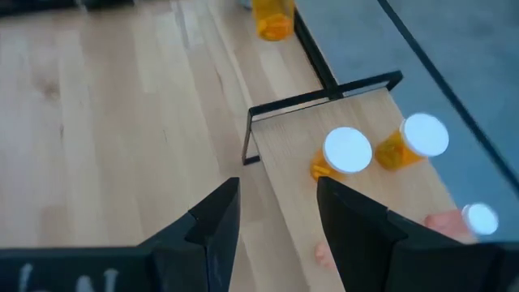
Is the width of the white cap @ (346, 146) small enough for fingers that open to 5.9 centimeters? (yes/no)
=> Yes.
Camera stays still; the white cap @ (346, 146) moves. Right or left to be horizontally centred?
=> left
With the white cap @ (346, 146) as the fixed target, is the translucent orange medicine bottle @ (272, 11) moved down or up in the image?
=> down
